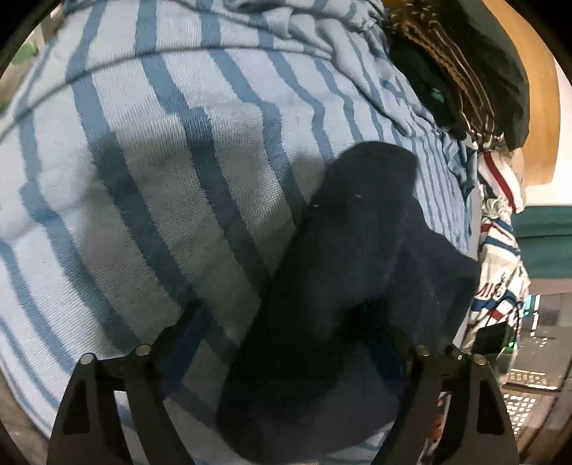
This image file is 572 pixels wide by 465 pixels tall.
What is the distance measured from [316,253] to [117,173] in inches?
4.26

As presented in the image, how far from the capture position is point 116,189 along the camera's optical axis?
0.251 ft

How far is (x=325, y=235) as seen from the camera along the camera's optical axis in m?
0.120

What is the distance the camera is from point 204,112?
0.300ft

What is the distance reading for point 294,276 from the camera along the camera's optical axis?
0.116 metres

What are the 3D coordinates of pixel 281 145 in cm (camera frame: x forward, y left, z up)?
(12.3, 0.2, 5.8)

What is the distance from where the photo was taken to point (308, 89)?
0.130 m

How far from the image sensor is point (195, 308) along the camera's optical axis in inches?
3.87

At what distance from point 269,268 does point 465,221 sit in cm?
49.3

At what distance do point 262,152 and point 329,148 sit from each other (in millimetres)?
55

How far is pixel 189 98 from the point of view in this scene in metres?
0.087

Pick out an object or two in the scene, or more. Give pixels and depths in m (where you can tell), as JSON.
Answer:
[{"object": "wide blue-and-white striped cloth", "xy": [178, 143], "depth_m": 0.088}, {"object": "dark navy knitted garment", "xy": [358, 232]}, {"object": "wooden board", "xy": [540, 107]}]

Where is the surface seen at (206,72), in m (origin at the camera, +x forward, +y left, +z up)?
(0.089, 0.043, 0.094)

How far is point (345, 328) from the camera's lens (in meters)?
0.106

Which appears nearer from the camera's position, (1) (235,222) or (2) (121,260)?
(2) (121,260)

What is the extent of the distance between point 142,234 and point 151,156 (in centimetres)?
3.7

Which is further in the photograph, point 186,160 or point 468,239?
point 468,239

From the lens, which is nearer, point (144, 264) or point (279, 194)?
point (144, 264)
